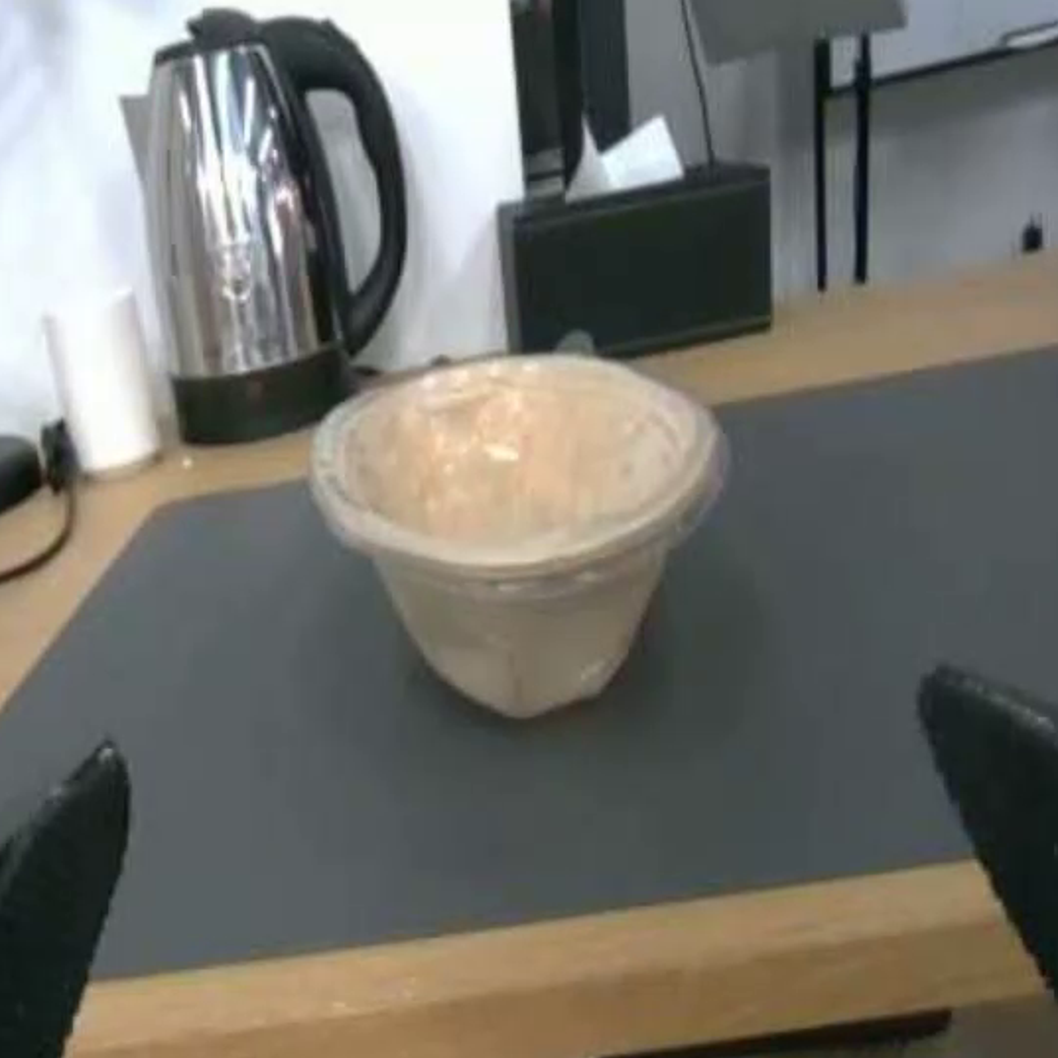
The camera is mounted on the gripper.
width (the kettle)	20 cm
the bowl/the kettle farther from lens	the kettle
spatial distance the bowl at x=521, y=493 to the kettle at x=264, y=316	37 cm
